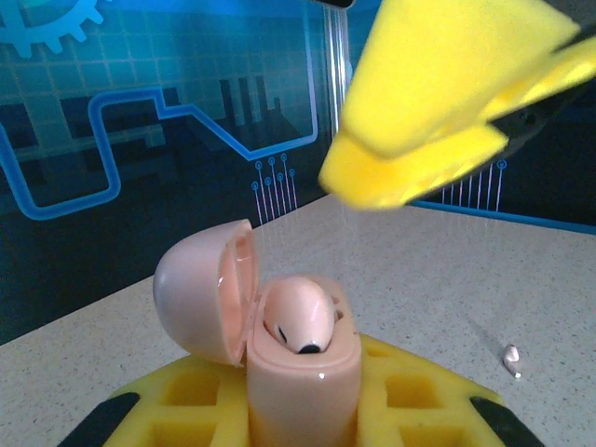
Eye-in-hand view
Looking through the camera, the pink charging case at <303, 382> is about 0.058 metres away.
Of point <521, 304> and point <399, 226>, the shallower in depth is point <521, 304>.
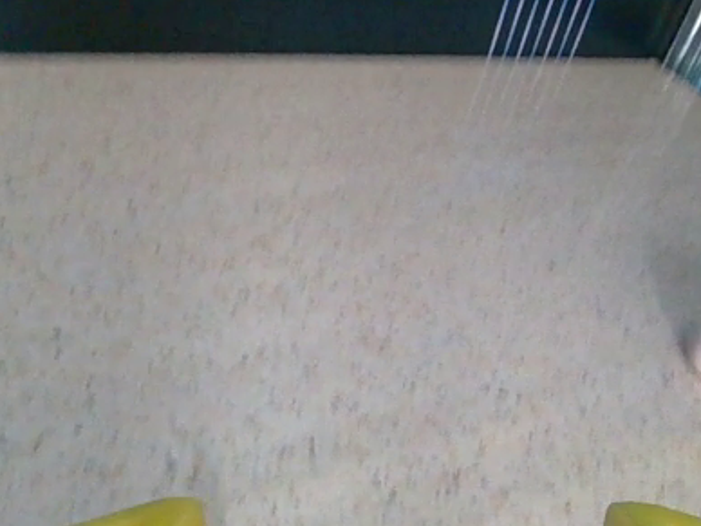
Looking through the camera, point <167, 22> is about 0.525 metres away.
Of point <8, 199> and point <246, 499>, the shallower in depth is point <246, 499>.
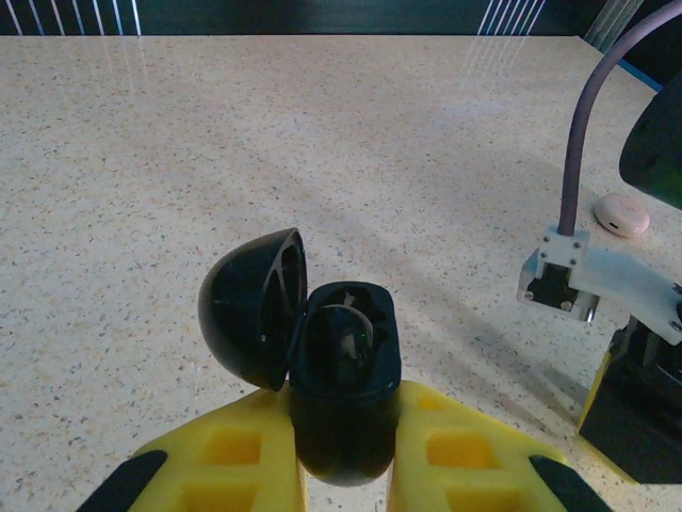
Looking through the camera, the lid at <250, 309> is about 0.068 metres away.
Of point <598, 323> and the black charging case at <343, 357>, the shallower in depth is the black charging case at <343, 357>.
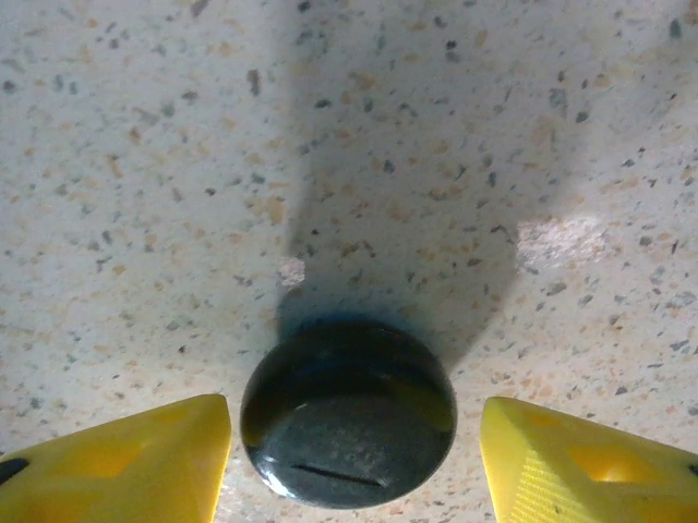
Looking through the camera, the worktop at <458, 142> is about 0.081 metres away.
